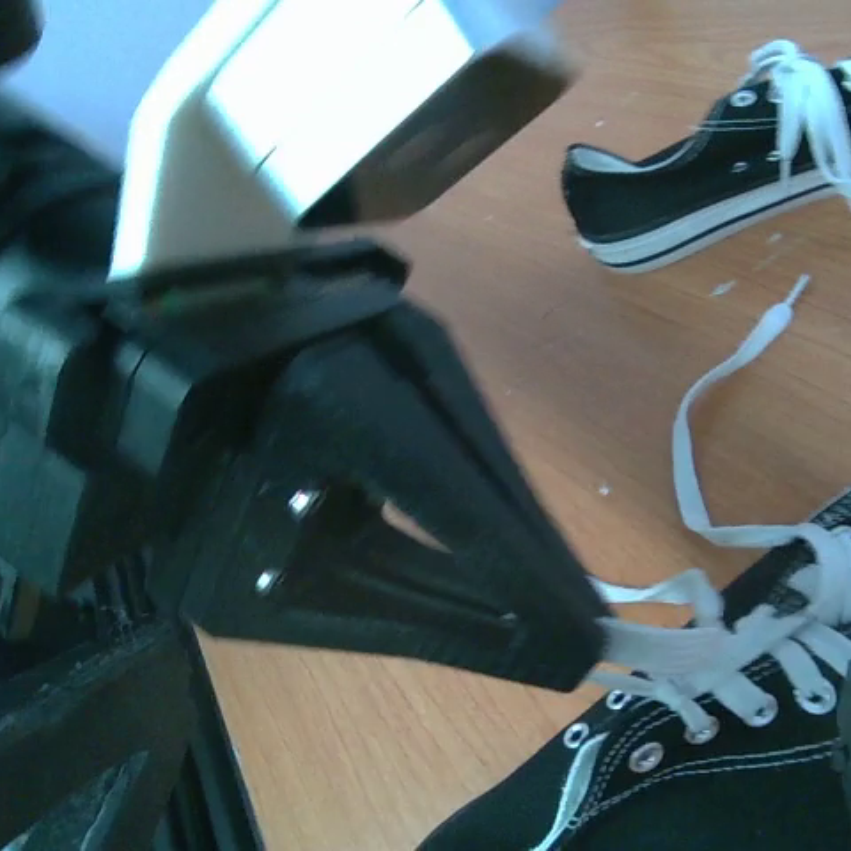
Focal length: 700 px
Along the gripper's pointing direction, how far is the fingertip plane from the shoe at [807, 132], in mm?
The forward offset of the shoe at [807, 132] from the gripper's fingertips along the gripper's axis is 274mm.

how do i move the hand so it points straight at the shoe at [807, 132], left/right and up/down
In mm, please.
Before approaching the shoe at [807, 132], the arm must first move 130mm to the right and 55mm up.

